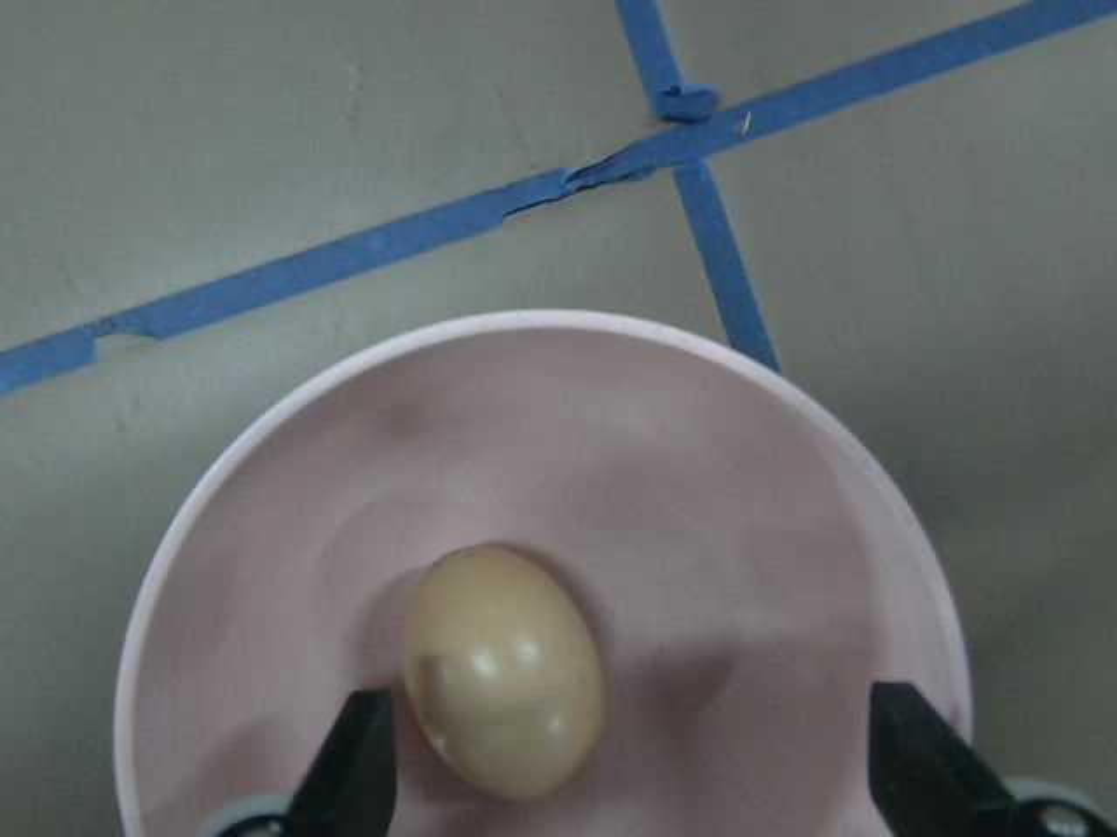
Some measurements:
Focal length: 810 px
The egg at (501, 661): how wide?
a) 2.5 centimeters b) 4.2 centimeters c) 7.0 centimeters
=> b
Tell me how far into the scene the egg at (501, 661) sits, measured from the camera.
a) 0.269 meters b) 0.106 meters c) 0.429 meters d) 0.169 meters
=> d
